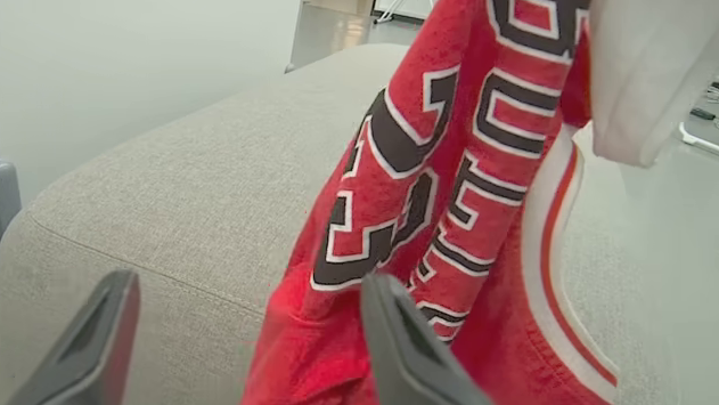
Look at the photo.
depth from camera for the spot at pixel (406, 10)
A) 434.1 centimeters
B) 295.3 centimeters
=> A
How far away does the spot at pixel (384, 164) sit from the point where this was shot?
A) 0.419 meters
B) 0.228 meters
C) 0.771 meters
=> B
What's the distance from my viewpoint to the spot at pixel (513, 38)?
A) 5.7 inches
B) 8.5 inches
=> B
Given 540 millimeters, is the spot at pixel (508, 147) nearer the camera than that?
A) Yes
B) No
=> A
